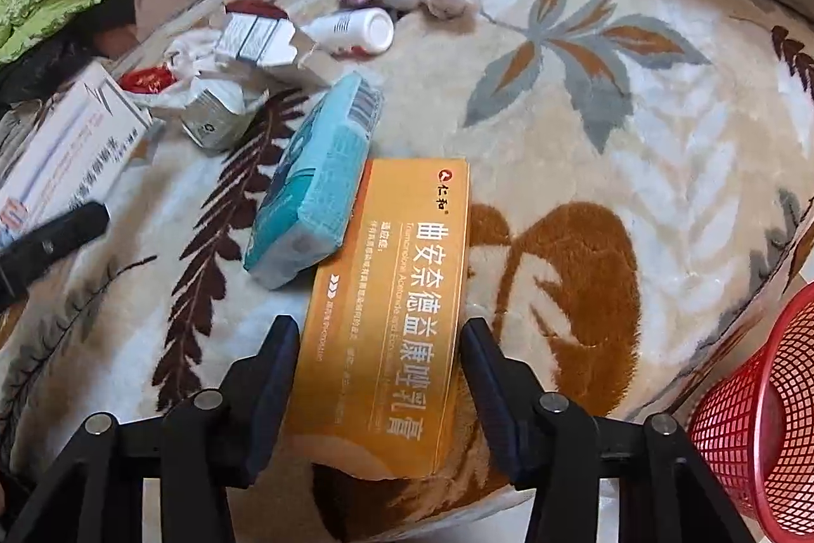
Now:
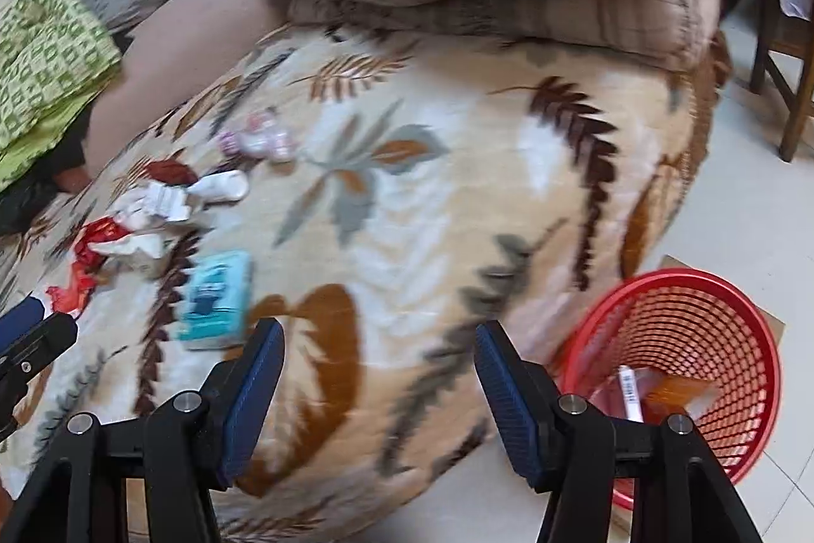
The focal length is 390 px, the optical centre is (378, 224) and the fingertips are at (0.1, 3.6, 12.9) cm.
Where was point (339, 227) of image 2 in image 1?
[583, 116]
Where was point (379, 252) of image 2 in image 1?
[657, 168]
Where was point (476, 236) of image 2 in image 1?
[762, 183]
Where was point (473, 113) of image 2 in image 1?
[718, 30]
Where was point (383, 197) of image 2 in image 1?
[643, 92]
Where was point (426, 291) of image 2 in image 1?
[721, 246]
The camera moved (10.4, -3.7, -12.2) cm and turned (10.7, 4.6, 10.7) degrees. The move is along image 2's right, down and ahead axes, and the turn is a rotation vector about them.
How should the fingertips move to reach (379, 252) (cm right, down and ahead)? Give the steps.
Match in image 1: (657, 168)
Lens distortion: too large to triangulate
Depth by eye ≈ 27.0 cm
Right of the camera = (x - centre x) * depth / focal length = (379 - 378) * 27.0 / 390 = 0.1 cm
Down from the camera = (y - centre y) * depth / focal length = (252 - 224) * 27.0 / 390 = 1.9 cm
Offset = (right, down, depth) - fingertips = (0.1, 1.9, 27.0) - (0.1, 3.6, 12.9) = (0.0, -1.7, 14.1) cm
Is that point where the fingertips would close? no
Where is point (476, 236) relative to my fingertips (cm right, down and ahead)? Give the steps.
Match in image 1: (762, 183)
Lens distortion: too large to triangulate
Depth by eye ≈ 25.7 cm
Right of the camera = (x - centre x) * depth / focal length = (476 - 378) * 25.7 / 390 = 6.5 cm
Down from the camera = (y - centre y) * depth / focal length = (236 - 224) * 25.7 / 390 = 0.8 cm
Offset = (right, down, depth) - fingertips = (6.5, 0.8, 25.7) - (0.1, 3.6, 12.9) = (6.4, -2.8, 12.8) cm
Is that point where the fingertips would close? no
